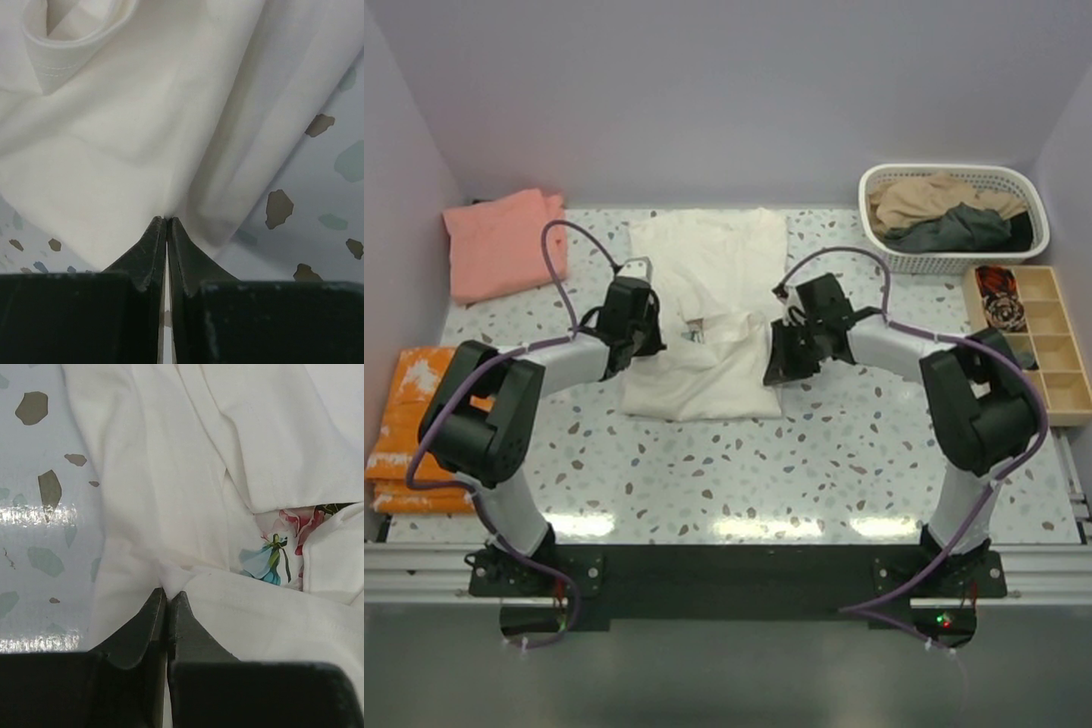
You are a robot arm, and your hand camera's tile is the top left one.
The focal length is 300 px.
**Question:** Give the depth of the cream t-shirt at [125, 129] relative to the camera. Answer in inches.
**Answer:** 6.0 inches.

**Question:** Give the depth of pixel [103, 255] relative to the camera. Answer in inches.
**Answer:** 7.8 inches.

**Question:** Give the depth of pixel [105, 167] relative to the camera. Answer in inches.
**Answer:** 6.7 inches.

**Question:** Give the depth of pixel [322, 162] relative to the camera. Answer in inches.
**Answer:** 4.9 inches.

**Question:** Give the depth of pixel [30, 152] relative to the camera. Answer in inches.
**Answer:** 7.5 inches.

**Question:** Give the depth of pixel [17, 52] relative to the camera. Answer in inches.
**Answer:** 6.3 inches.

